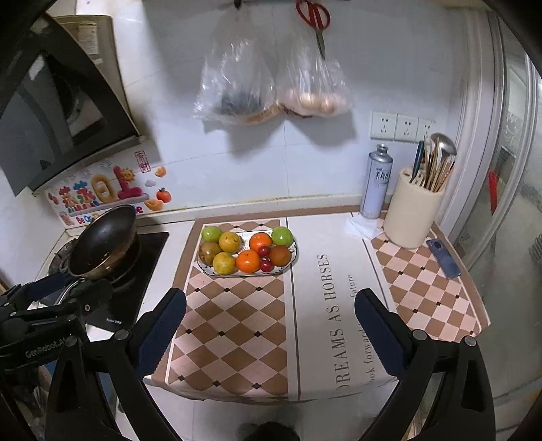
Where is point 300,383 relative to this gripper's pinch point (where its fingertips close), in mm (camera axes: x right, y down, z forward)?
(60, 269, 205)

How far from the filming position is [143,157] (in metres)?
0.584

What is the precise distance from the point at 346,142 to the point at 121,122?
0.660 metres

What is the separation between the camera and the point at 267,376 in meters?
0.353

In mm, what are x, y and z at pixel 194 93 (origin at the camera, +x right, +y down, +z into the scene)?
(-205, -377, 461)

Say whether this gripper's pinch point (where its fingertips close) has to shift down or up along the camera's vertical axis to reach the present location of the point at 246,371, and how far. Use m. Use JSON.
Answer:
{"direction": "down", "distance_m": 0.257}

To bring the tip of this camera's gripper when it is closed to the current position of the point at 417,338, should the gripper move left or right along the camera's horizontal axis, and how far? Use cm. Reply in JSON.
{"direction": "right", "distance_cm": 6.1}

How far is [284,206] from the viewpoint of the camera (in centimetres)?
72.6

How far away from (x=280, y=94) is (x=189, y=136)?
0.296 meters

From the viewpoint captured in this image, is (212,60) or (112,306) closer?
(212,60)

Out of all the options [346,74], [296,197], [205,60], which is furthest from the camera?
[296,197]

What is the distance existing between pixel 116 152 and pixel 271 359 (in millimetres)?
687

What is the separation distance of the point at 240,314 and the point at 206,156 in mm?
469

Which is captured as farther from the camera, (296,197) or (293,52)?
(296,197)

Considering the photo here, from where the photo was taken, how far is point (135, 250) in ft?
1.844

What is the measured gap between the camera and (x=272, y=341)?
412 mm

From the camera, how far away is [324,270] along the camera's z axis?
53.6 cm

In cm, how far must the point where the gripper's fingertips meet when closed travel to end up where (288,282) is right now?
40.7

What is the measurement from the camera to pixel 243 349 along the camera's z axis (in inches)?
15.81

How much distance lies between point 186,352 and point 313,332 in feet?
0.966

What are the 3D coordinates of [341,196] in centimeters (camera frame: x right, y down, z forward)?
(25.6, -11.8, 70.3)

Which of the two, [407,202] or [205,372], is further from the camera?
[407,202]

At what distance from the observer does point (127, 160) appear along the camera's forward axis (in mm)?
583

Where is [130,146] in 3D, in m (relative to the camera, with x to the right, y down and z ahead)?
(-0.397, -0.241, 0.466)

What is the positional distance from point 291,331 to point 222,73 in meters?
0.581

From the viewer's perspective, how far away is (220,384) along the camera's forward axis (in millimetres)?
342

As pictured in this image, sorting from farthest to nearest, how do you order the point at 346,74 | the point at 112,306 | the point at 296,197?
1. the point at 296,197
2. the point at 112,306
3. the point at 346,74
